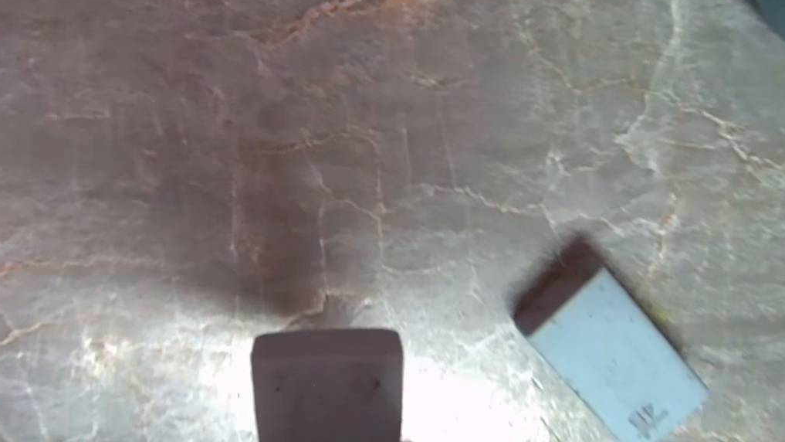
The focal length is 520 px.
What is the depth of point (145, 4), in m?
0.116
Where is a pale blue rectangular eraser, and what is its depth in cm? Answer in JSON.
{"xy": [606, 348], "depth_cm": 12.6}
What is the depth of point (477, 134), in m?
0.125
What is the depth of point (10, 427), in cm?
13.3
